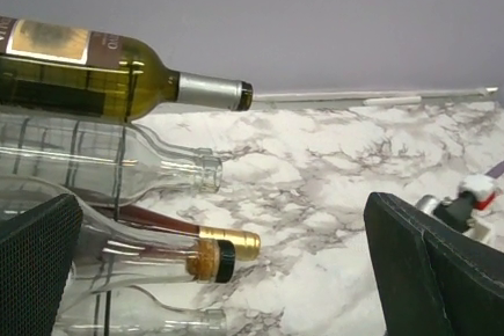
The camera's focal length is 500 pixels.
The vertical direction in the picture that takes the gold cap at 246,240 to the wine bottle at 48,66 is up.
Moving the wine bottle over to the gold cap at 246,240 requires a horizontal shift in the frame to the right.
